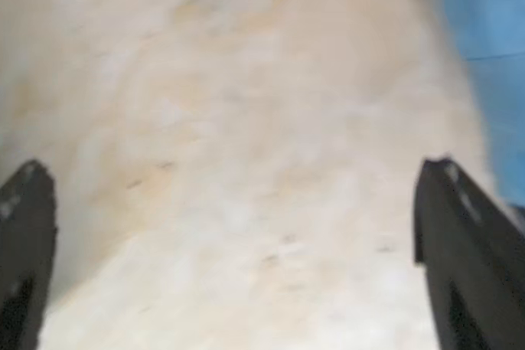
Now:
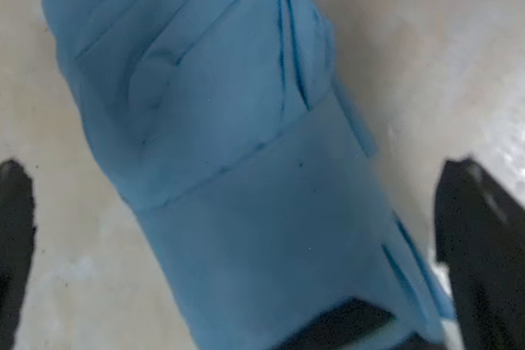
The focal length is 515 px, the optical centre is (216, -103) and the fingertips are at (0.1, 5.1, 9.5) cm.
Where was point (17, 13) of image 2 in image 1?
out of view
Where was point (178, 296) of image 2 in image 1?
[504, 114]
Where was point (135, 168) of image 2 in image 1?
[516, 25]
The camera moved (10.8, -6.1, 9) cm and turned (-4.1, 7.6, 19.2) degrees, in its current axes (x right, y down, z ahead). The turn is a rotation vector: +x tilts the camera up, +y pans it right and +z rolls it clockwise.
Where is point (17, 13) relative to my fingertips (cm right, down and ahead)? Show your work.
Match in image 1: out of view, so can't triangulate
Depth ~ 18.2 cm
Right of the camera ~ -7.1 cm
Down from the camera ~ 3.8 cm
Offset = (right, down, depth) - fingertips = (-7.1, 3.8, 18.2) - (0.1, 5.1, 9.5) = (-7.2, -1.3, 8.7) cm
Would the fingertips close on that exact spot? no
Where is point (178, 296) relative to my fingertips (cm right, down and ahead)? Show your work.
Match in image 1: (504, 114)
Lens distortion: small
Corrected for the turn = (504, 114) rotated by (4.1, -7.6, -19.2) degrees = (460, -26)
Disparity in y = -26 - 296 = -322 px
Pixels from centre = -26 - (-103) = 77 px
Depth = (focal length * move down - pixels from centre * move ahead) / disparity = (515 * (-6.1) - 77 * 9) / (-322) = (-3141.5 - 693) / (-322) = -3834.5 / (-322) = 11.9 cm
Right of the camera ~ -0.9 cm
Down from the camera ~ 8.6 cm
Offset = (right, down, depth) - fingertips = (-0.9, 8.6, 11.9) - (0.1, 5.1, 9.5) = (-1.0, 3.5, 2.4) cm
Would the fingertips close on that exact spot? no
